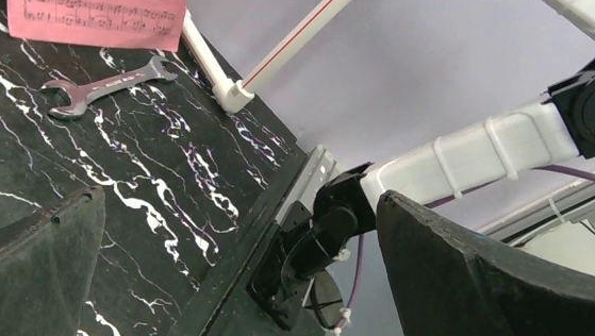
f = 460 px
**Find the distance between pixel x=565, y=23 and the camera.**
That's 0.653m.

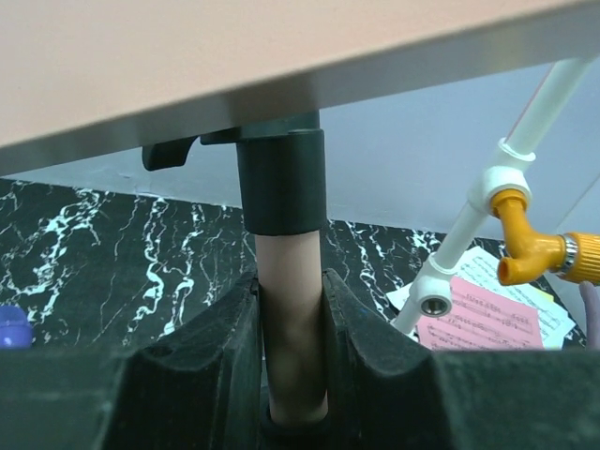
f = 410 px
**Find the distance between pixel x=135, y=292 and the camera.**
That's 0.532m.

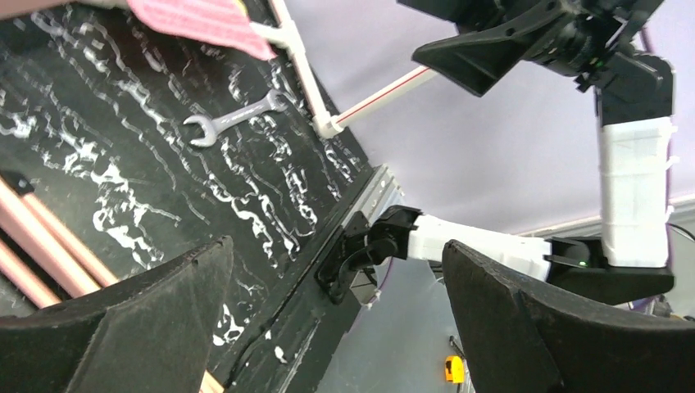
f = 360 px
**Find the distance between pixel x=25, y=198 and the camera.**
That's 0.306m.

